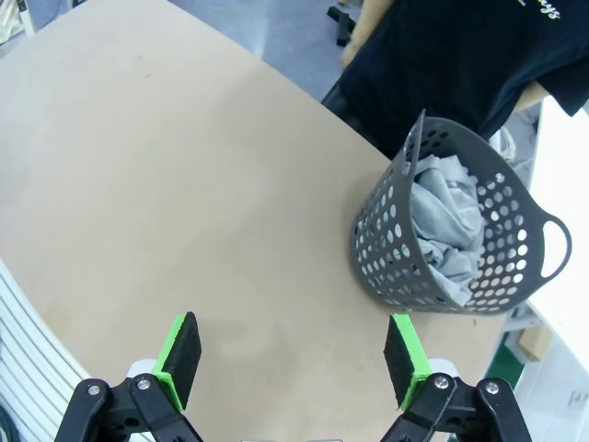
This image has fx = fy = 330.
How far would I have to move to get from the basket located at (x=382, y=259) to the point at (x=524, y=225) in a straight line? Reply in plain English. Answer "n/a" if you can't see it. My estimate is 228 millimeters.
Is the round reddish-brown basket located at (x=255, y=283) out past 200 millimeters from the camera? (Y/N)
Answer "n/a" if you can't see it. n/a
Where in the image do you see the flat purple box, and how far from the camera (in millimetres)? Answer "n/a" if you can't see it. n/a
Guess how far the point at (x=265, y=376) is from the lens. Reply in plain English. Close to 417 millimeters.
